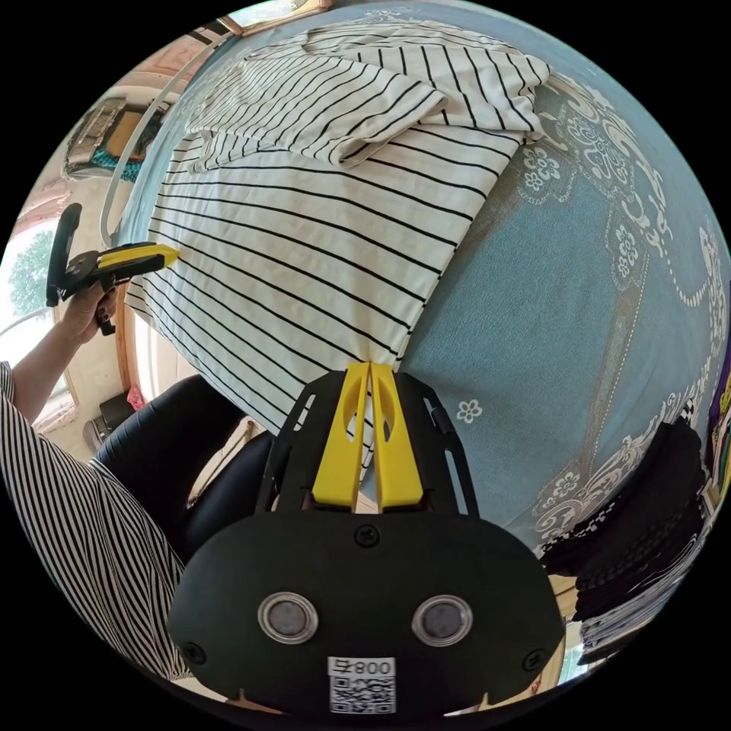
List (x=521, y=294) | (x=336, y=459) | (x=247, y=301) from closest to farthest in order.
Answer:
(x=336, y=459)
(x=521, y=294)
(x=247, y=301)

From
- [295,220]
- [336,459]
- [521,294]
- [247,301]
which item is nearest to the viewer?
[336,459]

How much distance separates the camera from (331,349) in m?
0.184

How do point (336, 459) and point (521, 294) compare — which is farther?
point (521, 294)

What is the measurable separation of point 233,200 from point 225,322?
0.144 meters

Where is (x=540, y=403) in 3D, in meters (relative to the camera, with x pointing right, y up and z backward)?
(0.147, -0.028, -0.146)

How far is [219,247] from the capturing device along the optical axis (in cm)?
18.6

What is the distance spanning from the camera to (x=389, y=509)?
0.058m

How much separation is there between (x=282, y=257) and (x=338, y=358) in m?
0.108

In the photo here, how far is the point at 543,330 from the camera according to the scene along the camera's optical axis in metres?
0.131

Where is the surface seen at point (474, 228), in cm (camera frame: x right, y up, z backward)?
(7.8, 10.6, -12.6)

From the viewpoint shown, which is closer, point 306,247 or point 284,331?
point 306,247

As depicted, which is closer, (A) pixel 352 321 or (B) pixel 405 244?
(B) pixel 405 244

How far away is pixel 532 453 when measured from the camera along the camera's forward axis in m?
0.158

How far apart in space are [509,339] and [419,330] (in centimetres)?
7.3

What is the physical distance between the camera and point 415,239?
139 mm

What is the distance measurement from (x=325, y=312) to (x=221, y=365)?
16.1 centimetres

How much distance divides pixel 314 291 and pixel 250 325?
8.4cm

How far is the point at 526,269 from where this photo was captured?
12.3cm

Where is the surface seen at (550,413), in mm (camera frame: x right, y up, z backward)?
(160, -37, -145)

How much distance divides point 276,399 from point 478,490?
0.771ft

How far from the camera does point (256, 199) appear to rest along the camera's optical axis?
159mm

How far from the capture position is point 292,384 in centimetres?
20.3
